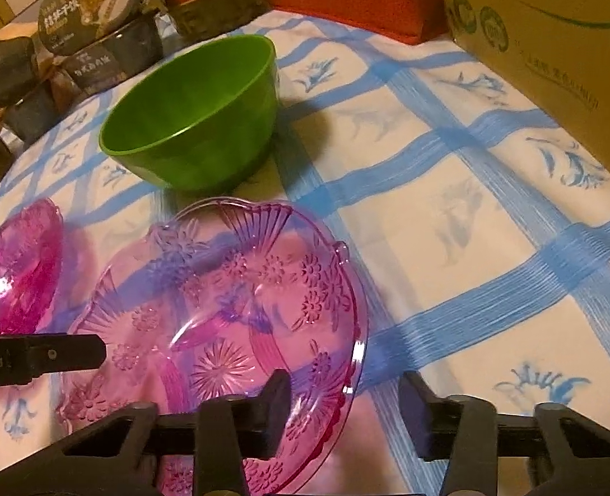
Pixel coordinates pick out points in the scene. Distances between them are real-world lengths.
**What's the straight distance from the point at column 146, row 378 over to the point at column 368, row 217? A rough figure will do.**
about 16 centimetres

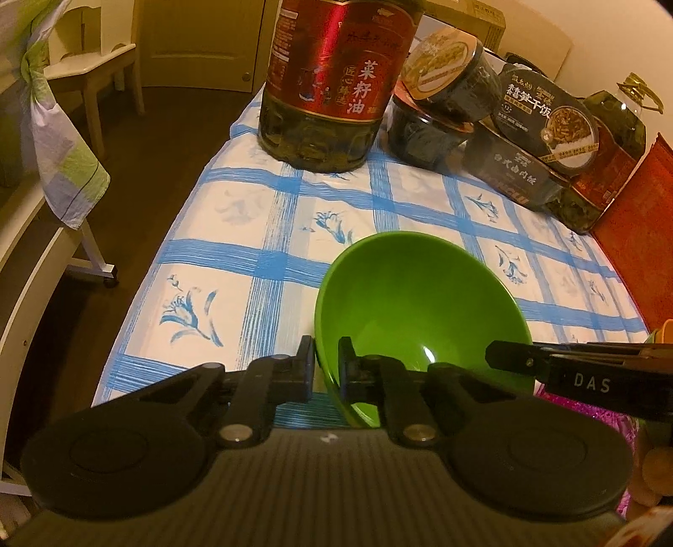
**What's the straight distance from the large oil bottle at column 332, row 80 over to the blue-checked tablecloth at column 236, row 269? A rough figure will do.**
about 21 centimetres

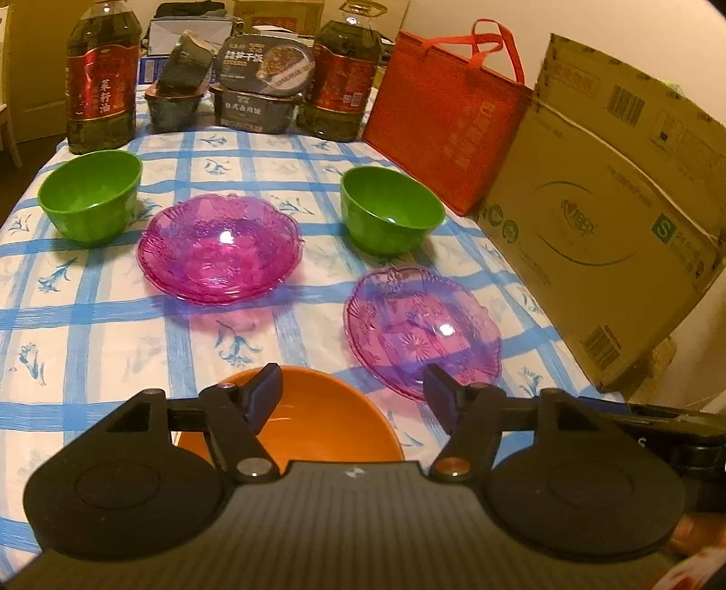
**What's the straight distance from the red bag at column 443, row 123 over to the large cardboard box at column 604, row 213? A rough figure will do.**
about 35 centimetres

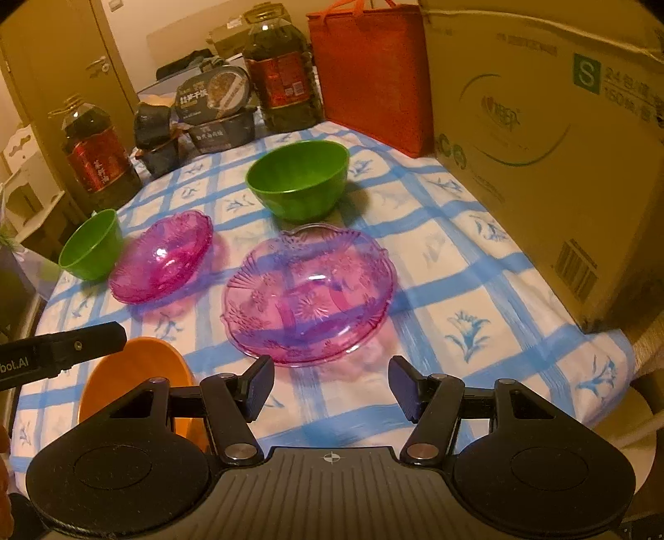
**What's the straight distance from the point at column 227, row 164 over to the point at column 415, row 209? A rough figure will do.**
about 45 centimetres

